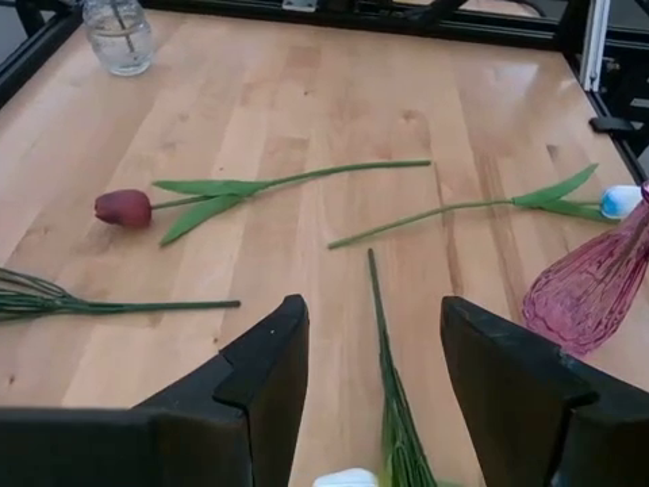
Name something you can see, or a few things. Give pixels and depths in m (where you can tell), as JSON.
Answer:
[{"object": "red tulip", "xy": [121, 207], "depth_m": 0.376}, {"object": "pink glass vase", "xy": [602, 283]}, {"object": "clear glass vase", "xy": [121, 33]}]

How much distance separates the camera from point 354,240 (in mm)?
401

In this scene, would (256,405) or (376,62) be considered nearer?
(256,405)

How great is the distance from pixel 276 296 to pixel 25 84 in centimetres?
43.6

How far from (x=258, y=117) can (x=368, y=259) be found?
230 millimetres

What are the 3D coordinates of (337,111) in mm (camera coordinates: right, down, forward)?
(16, -158, 528)

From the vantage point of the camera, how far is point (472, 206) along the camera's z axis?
1.446 feet

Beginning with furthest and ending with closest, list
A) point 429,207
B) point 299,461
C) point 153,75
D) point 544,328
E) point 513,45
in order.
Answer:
1. point 513,45
2. point 153,75
3. point 429,207
4. point 544,328
5. point 299,461

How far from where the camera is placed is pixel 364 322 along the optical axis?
0.35 meters

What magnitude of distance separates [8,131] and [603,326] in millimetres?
588

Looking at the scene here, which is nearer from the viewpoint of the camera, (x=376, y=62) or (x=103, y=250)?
(x=103, y=250)

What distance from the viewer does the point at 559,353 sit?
7.3 cm

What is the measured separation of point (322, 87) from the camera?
56.1 centimetres

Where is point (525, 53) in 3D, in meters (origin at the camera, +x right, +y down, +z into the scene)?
(0.313, -0.296, 0.672)

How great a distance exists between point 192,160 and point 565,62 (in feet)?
1.91

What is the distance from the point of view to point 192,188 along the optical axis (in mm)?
427

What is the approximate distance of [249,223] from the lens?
1.333 feet

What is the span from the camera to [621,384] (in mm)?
62
